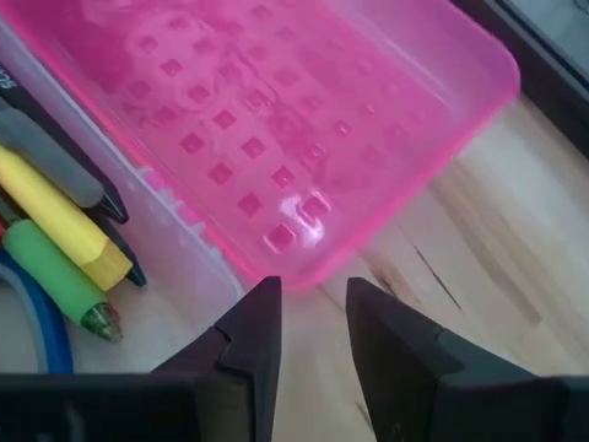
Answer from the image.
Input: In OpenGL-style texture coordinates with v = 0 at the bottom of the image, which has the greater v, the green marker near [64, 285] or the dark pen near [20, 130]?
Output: the dark pen
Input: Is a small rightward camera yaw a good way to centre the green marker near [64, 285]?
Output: no
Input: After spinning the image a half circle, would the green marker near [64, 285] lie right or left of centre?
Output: right
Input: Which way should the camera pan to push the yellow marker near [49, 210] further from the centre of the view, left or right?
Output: right
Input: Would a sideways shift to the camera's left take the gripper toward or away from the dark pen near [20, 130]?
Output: toward
